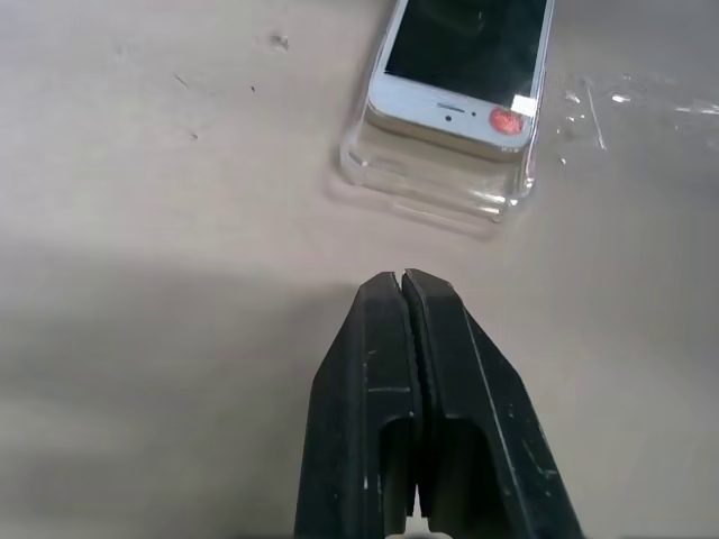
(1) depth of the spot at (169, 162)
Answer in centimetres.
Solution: 13.9 cm
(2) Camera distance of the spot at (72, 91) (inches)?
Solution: 5.8 in
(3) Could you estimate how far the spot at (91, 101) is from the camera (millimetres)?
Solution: 146 mm
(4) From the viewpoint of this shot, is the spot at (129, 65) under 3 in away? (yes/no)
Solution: No
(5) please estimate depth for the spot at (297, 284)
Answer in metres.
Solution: 0.124 m
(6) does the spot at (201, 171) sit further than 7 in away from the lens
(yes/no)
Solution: No
